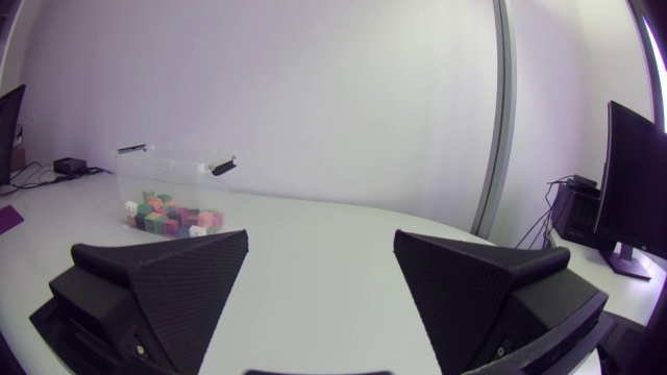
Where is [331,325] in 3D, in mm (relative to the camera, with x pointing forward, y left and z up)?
(284, -11, -209)

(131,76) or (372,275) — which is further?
(131,76)

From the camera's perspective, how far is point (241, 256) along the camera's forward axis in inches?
3.61

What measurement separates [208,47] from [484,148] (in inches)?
44.35

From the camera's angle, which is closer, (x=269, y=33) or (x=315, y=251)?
(x=315, y=251)

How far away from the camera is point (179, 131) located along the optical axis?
0.75 meters

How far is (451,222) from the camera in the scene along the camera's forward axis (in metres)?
0.87

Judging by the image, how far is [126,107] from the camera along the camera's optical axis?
2.330ft

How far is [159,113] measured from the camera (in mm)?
729

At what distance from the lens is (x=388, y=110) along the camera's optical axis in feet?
2.52

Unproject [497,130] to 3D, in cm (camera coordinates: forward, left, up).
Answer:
(57.0, -52.6, 13.6)

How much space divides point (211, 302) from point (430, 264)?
0.249ft

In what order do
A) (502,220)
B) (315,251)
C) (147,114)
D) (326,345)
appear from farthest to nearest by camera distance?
(502,220) → (147,114) → (315,251) → (326,345)

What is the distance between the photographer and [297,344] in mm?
244

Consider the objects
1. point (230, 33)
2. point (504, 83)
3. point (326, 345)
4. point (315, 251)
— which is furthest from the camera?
point (230, 33)

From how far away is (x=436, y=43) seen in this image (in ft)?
2.34

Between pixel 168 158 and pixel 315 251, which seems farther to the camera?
pixel 168 158

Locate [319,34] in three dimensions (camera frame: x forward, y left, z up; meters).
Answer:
(0.699, 0.016, 0.474)

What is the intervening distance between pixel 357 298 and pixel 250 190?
0.58 m

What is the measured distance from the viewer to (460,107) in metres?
0.77

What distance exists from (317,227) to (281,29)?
64.9cm

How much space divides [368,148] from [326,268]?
476mm

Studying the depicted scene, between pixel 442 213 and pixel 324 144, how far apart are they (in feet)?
1.77
